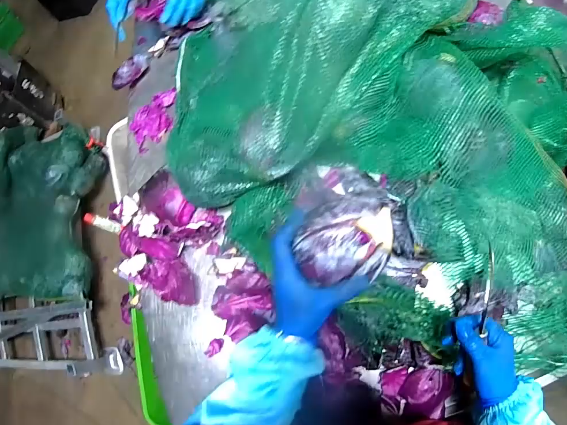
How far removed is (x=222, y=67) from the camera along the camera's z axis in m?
0.561

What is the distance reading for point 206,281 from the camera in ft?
1.965

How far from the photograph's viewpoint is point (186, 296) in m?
0.598

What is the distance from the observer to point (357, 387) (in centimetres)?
50.6

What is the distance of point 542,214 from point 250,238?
49.2cm

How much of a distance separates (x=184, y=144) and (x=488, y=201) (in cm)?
50.4

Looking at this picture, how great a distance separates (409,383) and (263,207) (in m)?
0.365

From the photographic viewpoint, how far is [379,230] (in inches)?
14.97

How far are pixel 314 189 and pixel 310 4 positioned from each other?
0.970ft

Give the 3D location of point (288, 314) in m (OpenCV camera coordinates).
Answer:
(0.004, 0.117, 0.396)

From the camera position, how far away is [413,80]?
0.501m

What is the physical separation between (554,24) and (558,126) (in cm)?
18.3

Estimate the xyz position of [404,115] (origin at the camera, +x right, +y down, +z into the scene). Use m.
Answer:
(0.189, -0.153, 0.521)

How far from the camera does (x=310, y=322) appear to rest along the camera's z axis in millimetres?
393

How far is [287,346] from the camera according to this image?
1.269 ft

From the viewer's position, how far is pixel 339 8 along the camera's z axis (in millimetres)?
424

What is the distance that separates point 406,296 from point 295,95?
1.033 ft

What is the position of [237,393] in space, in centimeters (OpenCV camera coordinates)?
(-6.0, 21.7, 38.7)
